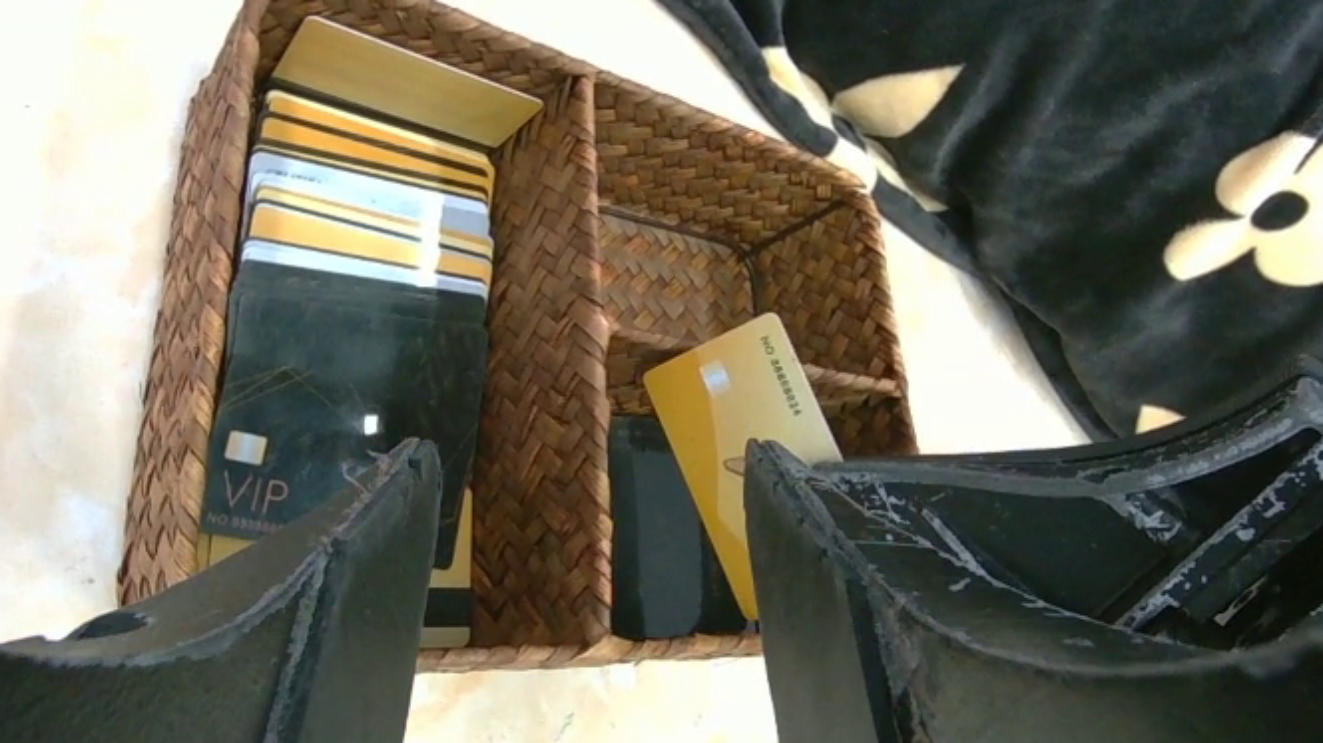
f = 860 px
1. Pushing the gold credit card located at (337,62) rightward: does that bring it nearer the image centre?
Yes.
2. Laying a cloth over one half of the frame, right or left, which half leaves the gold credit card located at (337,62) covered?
Left.
